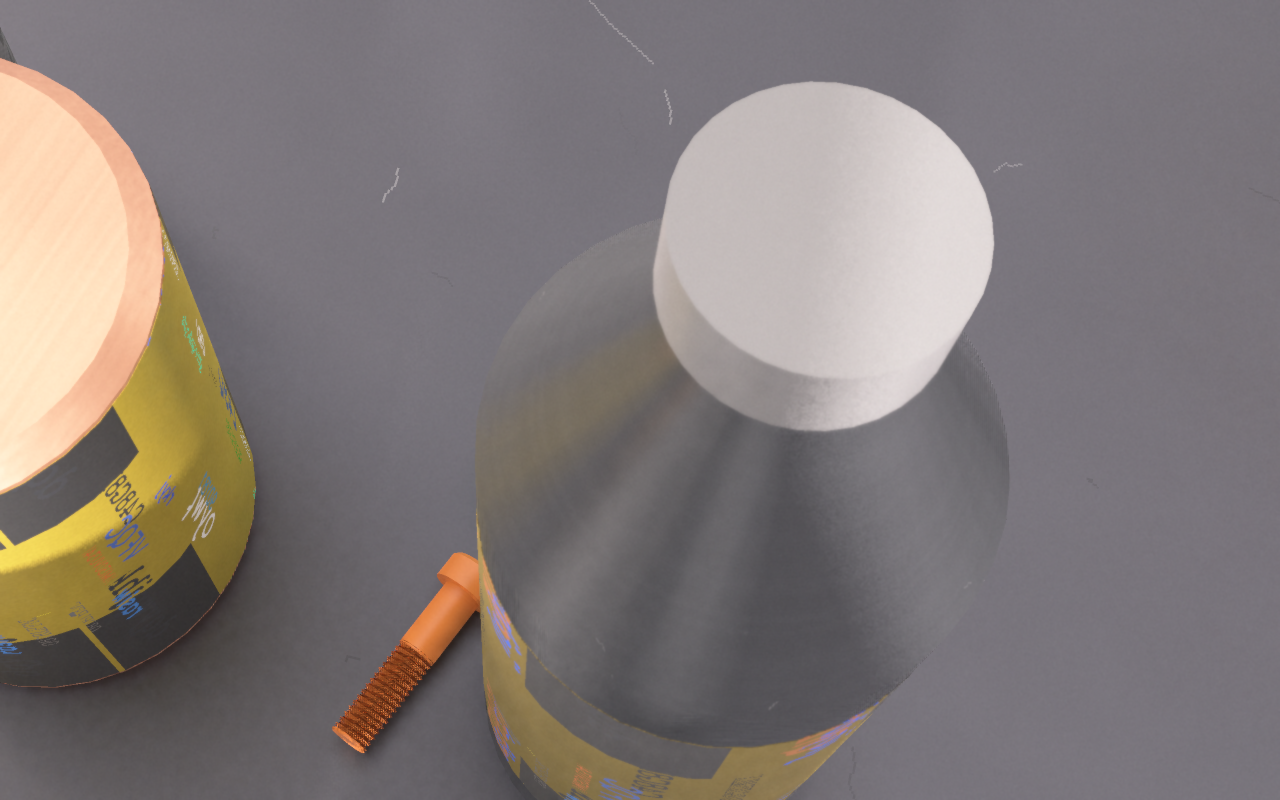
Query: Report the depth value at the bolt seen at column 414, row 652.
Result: 33.1 centimetres
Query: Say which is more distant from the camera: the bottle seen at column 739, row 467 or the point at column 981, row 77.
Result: the point at column 981, row 77
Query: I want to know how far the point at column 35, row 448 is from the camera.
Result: 23.7 centimetres
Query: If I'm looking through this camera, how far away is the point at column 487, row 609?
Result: 24.6 centimetres
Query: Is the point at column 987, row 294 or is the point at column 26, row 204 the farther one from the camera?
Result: the point at column 987, row 294
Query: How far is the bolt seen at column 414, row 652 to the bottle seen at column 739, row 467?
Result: 16.8 centimetres
